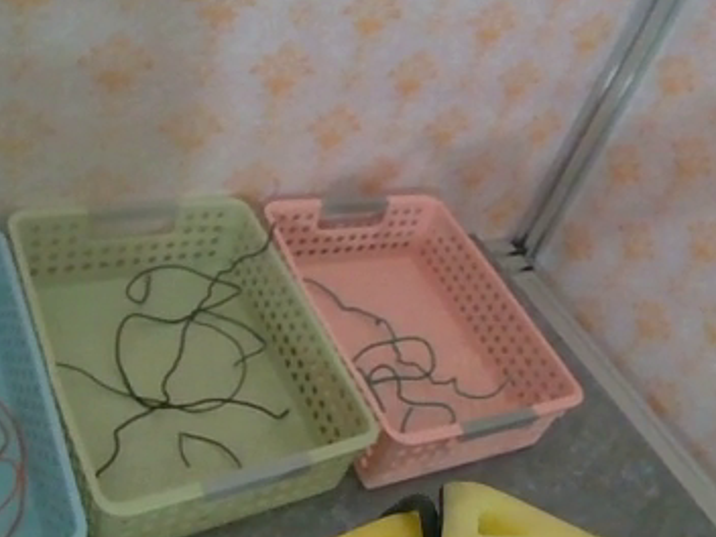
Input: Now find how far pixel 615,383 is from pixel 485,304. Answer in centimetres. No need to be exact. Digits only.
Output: 20
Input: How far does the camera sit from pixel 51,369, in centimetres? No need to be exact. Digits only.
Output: 57
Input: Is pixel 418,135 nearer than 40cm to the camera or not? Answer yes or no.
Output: no
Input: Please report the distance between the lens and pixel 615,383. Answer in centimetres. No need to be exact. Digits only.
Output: 90
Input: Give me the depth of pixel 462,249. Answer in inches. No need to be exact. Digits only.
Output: 33
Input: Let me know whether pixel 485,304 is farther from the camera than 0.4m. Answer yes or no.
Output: yes
